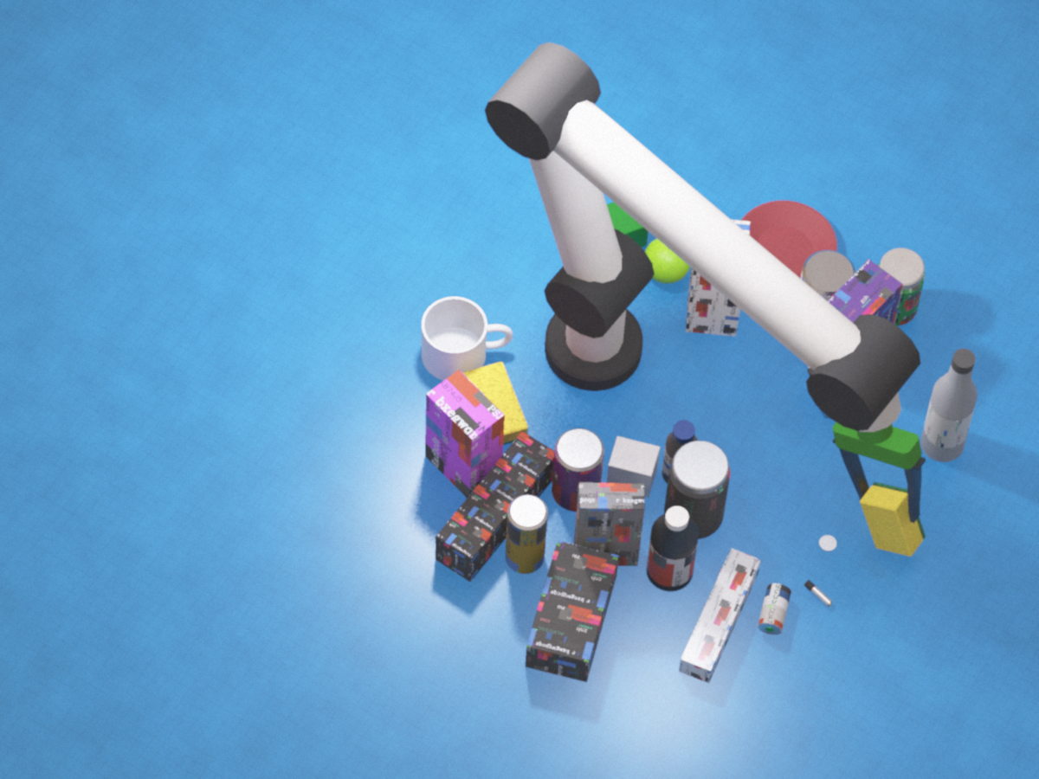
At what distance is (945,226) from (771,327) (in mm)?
618

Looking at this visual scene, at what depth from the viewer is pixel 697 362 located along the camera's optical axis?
5.37m

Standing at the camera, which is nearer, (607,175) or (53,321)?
(607,175)

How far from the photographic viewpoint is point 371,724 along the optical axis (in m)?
5.08

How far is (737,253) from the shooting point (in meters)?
4.94

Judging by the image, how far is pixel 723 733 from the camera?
16.690ft

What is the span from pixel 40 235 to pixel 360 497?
61.5 centimetres

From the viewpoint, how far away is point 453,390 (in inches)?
202.21

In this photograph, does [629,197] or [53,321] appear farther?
[53,321]

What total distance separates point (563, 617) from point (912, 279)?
69.6cm

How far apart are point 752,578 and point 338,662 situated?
56.4 cm

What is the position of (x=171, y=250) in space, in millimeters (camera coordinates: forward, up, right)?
(5434, 195, -489)

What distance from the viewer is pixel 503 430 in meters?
5.16

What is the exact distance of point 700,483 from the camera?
5.11 metres

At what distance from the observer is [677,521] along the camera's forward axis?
16.622 feet

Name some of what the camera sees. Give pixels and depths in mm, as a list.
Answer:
- battery [774,608]: 5144 mm
- box [610,519]: 5090 mm

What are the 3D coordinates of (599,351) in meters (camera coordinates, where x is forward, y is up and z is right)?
(5.300, 0.052, 0.110)
